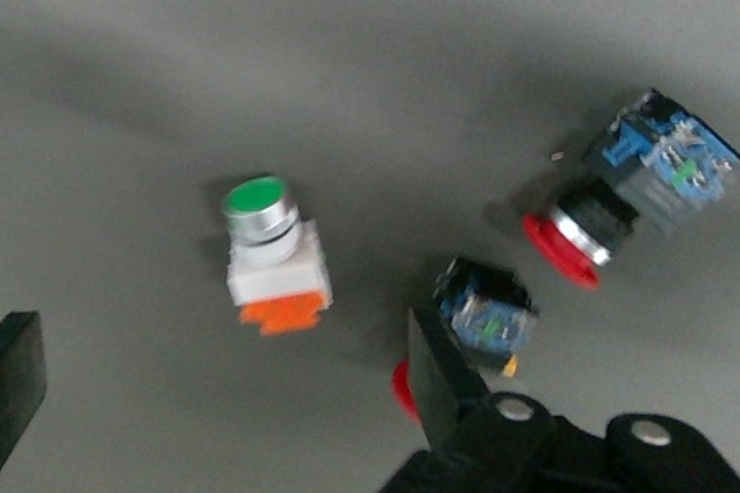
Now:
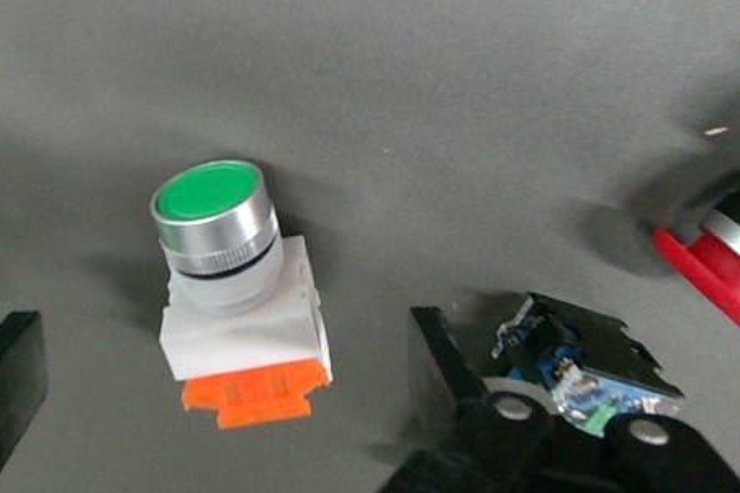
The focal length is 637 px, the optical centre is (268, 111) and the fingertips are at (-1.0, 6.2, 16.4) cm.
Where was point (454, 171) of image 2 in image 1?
[401, 183]
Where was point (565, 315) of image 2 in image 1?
[476, 268]
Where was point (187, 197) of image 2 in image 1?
[242, 201]
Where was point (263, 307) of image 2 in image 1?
[288, 262]
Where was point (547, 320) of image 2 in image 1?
[462, 270]
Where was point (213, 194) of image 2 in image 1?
[258, 198]
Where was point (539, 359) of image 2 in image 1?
[456, 293]
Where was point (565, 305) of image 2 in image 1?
[476, 262]
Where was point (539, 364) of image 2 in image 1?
[456, 296]
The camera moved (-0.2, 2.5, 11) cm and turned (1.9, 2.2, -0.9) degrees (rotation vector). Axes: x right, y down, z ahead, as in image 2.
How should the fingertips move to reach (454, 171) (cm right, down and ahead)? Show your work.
Match in image 1: (401, 183)
Lens distortion: small
With the camera's turn undone = (401, 183) rotated by (-1.9, -2.2, 0.9) degrees = (375, 206)
Disparity in x = 375 - 454 = -79 px
Pixels from centre = 375 - 268 = 107 px
Depth = (focal length * move right - pixels from centre * move ahead) / disparity = (637 * (-0.2) - 107 * 11) / (-79) = (-127.4 - 1177) / (-79) = -1304.4 / (-79) = 16.5 cm
Right of the camera = (x - centre x) * depth / focal length = (454 - 268) * 16.5 / 637 = 4.8 cm
Down from the camera = (y - centre y) * depth / focal length = (171 - 111) * 16.5 / 637 = 1.6 cm
Offset = (right, down, depth) - fingertips = (4.8, 1.6, 16.5) - (-1.0, 6.2, 16.4) = (5.8, -4.6, 0.1) cm
Between the fingers? no
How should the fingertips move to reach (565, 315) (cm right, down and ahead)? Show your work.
Match in image 1: (476, 268)
Lens distortion: small
With the camera's turn undone = (476, 268) rotated by (-1.9, -2.2, 0.9) degrees = (448, 292)
Disparity in x = 448 - 565 = -117 px
Pixels from centre = 448 - 268 = 180 px
Depth = (focal length * move right - pixels from centre * move ahead) / disparity = (637 * (-0.2) - 180 * 11) / (-117) = (-127.4 - 1980) / (-117) = -2107.4 / (-117) = 18.0 cm
Right of the camera = (x - centre x) * depth / focal length = (565 - 268) * 18.0 / 637 = 8.4 cm
Down from the camera = (y - centre y) * depth / focal length = (315 - 111) * 18.0 / 637 = 5.8 cm
Offset = (right, down, depth) - fingertips = (8.4, 5.8, 18.0) - (-1.0, 6.2, 16.4) = (9.4, -0.4, 1.6) cm
Between the fingers? no
